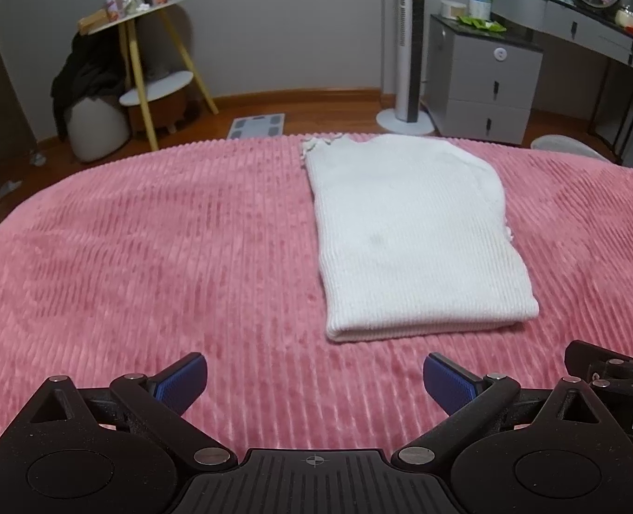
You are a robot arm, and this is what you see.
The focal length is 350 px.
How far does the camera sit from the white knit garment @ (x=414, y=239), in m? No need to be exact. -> About 0.31 m
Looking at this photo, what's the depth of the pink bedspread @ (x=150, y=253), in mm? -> About 378 mm
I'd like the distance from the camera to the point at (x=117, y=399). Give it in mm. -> About 77 mm
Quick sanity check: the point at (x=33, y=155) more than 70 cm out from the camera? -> Yep
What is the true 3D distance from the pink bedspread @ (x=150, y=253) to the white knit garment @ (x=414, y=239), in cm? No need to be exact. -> About 29 cm
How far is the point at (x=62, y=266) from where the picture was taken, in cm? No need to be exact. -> About 37 cm
